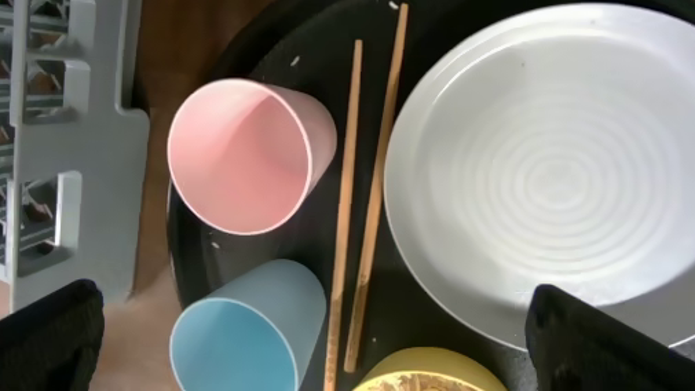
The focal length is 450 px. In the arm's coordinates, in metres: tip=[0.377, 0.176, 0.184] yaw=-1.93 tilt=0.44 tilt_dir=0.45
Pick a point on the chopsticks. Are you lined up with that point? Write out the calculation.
Chopsticks: at (347, 198)
Where the gripper would land: (411, 164)
Gap right in the picture ≈ -0.040 m
Gap up in the picture ≈ -0.027 m
Picture right, in the arm's axes = (cos(yaw), sin(yaw)) = (cos(-1.93), sin(-1.93)) = (-0.352, -0.936)
Picture up, in the arm's axes = (-sin(yaw), cos(yaw)) = (0.936, -0.352)
Move = gap right × picture right + gap up × picture up = -0.040 × (-0.352, -0.936) + (-0.027) × (0.936, -0.352) = (-0.011, 0.047) m
Goal = tip + move = (0.377, 0.176) + (-0.011, 0.047) = (0.366, 0.223) m
Distance to move = √((-0.011)² + 0.047²) = 0.048 m
Lined up (within 0.02 m)? 0.048 ≥ 0.02, so no
